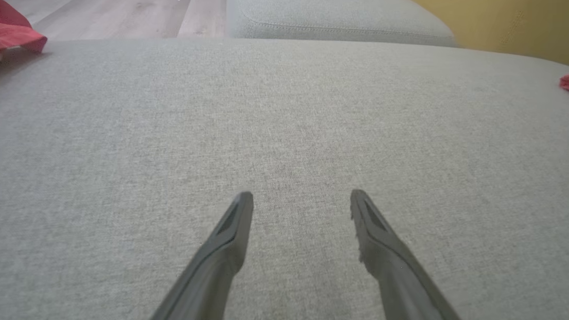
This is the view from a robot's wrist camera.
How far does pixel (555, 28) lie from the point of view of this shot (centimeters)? 53.2 cm
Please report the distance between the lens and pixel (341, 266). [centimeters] 12.2 cm
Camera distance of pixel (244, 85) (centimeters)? 23.3 cm
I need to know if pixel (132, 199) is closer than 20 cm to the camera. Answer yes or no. yes
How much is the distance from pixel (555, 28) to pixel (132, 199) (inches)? 34.7 in
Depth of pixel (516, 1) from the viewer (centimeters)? 52.5 cm
